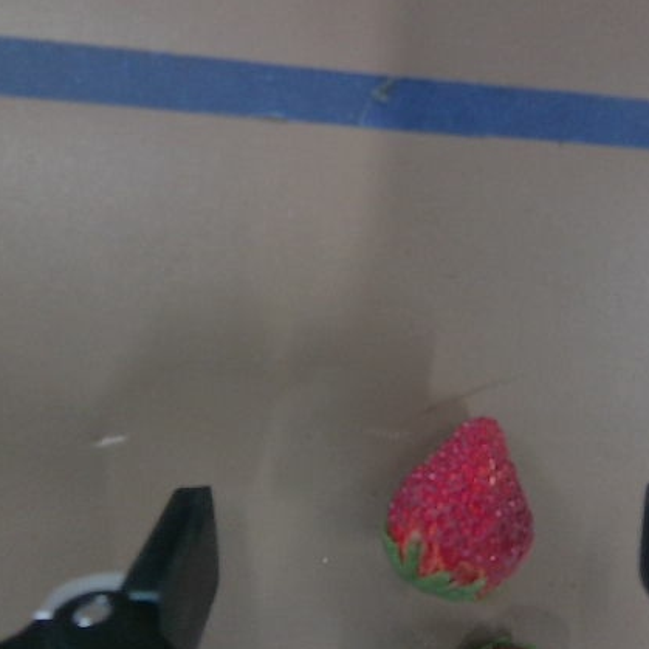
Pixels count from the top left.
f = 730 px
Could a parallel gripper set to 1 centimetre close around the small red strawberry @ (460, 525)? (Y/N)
N.

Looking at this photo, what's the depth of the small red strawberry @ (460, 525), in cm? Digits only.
14.6

